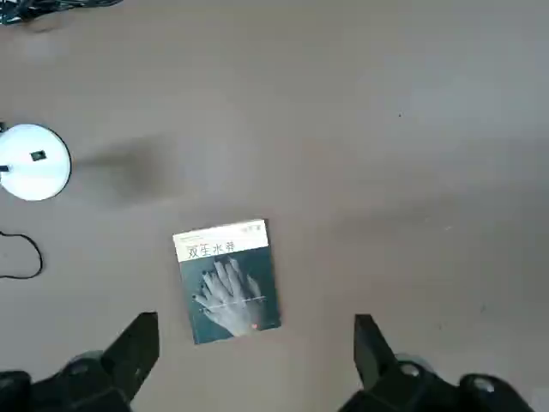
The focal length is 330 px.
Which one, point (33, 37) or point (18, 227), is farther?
point (18, 227)

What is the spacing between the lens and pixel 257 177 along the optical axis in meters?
0.61

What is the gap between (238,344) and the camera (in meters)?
0.65

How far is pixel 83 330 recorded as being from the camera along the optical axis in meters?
0.66

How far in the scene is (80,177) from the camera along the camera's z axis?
615mm

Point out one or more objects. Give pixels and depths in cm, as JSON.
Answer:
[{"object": "book", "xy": [227, 278], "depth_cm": 61.0}]

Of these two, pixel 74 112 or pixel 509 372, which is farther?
pixel 509 372

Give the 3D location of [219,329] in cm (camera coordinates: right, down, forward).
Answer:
(-10.6, 22.0, 61.6)

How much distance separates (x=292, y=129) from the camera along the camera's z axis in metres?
0.59

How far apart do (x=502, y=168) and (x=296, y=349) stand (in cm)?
50.6

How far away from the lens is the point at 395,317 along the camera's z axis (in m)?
0.63

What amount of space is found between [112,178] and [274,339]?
43.2 centimetres

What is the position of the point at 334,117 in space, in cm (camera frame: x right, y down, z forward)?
(10.4, -16.5, 58.5)

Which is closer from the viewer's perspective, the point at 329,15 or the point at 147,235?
the point at 329,15

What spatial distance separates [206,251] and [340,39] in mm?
435

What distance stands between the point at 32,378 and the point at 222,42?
75.5 cm

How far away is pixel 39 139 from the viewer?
597 millimetres

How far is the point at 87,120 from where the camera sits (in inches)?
23.64
